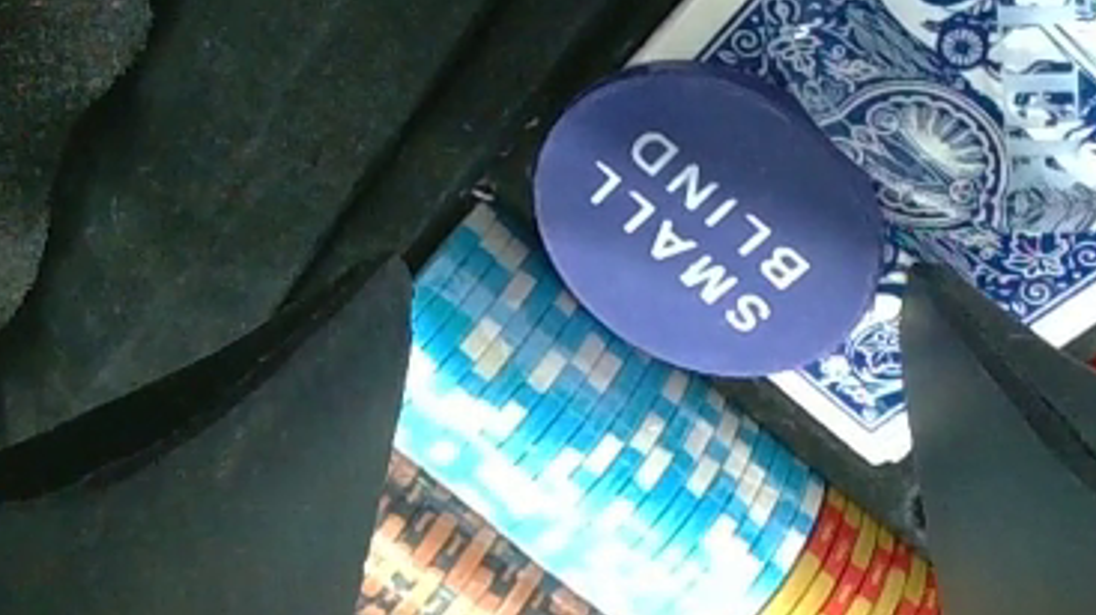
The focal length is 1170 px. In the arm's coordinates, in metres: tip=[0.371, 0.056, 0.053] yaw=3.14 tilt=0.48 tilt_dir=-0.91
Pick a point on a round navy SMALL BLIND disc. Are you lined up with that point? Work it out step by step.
Round navy SMALL BLIND disc: at (703, 225)
Spot straight below the gripper: (679, 254)
Error right in the image ~ 0.003 m
Error up in the image ~ 0.005 m
Image right, in the arm's axes = (cos(yaw), sin(yaw)) = (cos(3.14), sin(3.14)) = (-1.000, 0.002)
Image up, in the arm's axes = (-sin(yaw), cos(yaw)) = (-0.002, -1.000)
Move = error right * image right + error up * image up = 0.003 * (-1.000, 0.002) + 0.005 * (-0.002, -1.000) = (-0.003, -0.005) m
Target = tip + move = (0.371, 0.056) + (-0.003, -0.005) = (0.368, 0.051) m
Length of the move = sqrt((-0.003)**2 + (-0.005)**2) = 0.006 m
Lined up (within 0.02 m)? 0.006 < 0.02, so yes
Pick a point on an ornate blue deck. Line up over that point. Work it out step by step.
Ornate blue deck: at (1058, 16)
Spot straight below the gripper: (679, 254)
Error right in the image ~ 0.044 m
Error up in the image ~ 0.041 m
Image right, in the arm's axes = (cos(yaw), sin(yaw)) = (cos(3.14), sin(3.14)) = (-1.000, 0.002)
Image up, in the arm's axes = (-sin(yaw), cos(yaw)) = (-0.002, -1.000)
Move = error right * image right + error up * image up = 0.044 * (-1.000, 0.002) + 0.041 * (-0.002, -1.000) = (-0.044, -0.041) m
Target = tip + move = (0.371, 0.056) + (-0.044, -0.041) = (0.327, 0.015) m
Length of the move = sqrt((-0.044)**2 + (-0.041)**2) = 0.060 m
Lined up already (within 0.02 m)? 0.060 >= 0.02, so no
